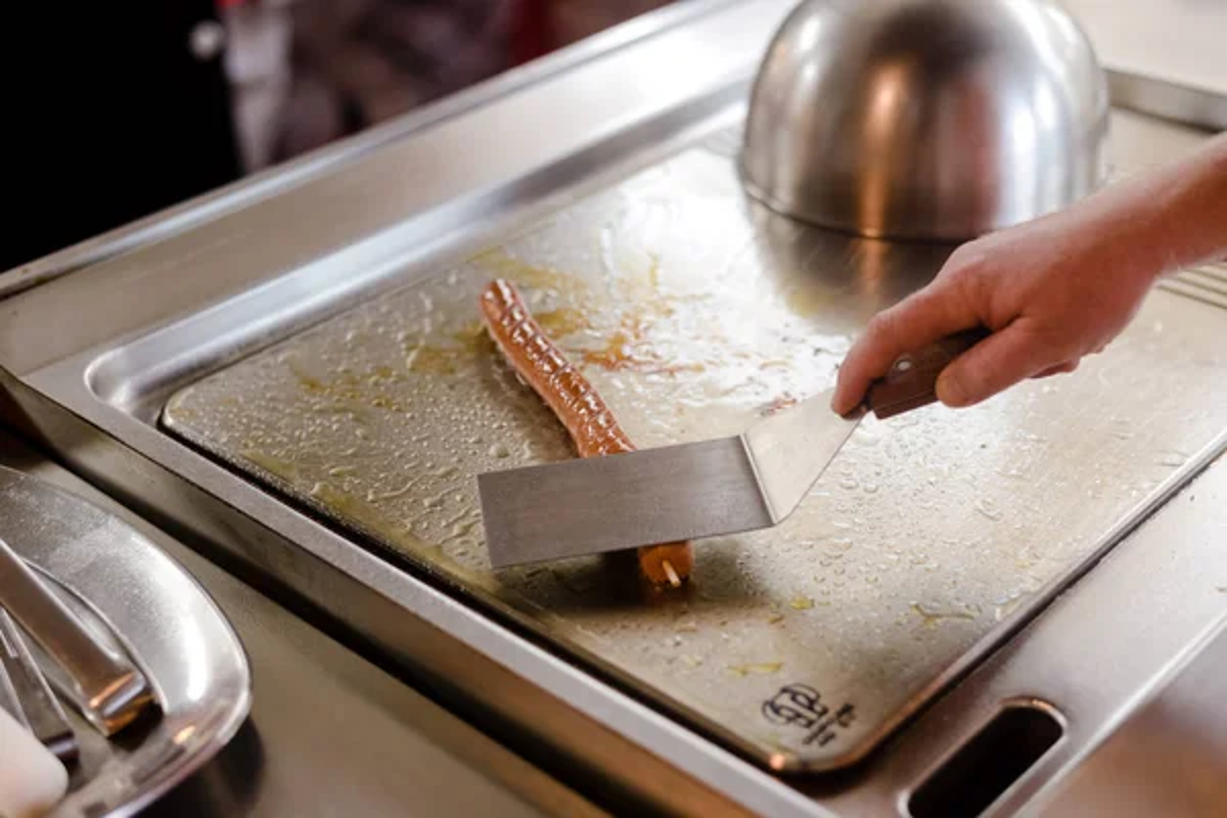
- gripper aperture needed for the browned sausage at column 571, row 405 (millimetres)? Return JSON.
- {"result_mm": 21}
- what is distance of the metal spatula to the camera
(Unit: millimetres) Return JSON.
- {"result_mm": 951}
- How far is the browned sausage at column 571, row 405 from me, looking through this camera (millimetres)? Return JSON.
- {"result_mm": 1035}
